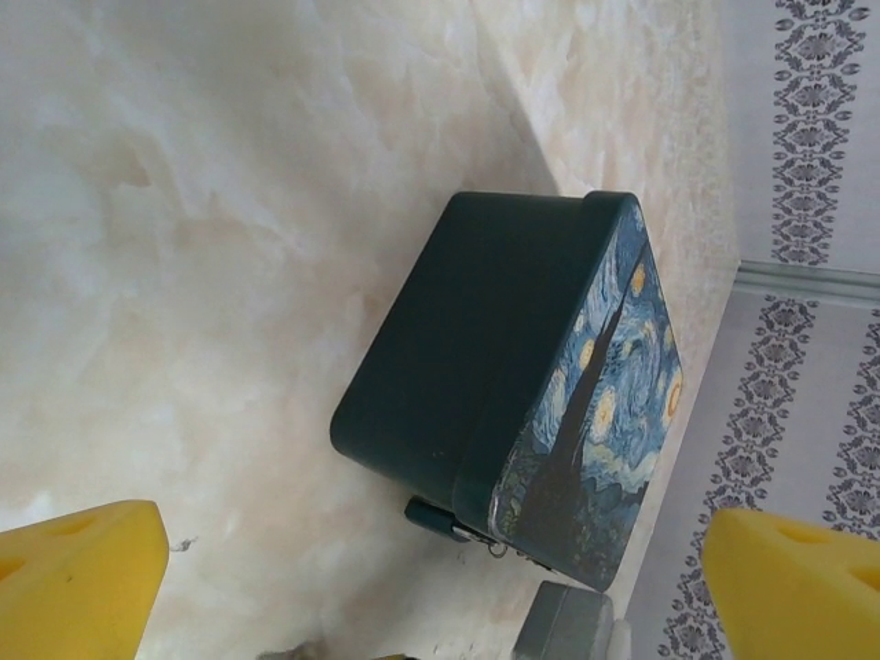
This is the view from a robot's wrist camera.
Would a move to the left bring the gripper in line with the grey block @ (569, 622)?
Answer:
no
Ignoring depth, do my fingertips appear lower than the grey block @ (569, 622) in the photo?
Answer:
no
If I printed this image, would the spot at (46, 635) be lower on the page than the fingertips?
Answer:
yes
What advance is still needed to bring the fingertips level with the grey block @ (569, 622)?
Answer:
4.0 cm
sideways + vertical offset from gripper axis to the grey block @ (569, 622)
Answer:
right: 4.1 cm / down: 7.9 cm
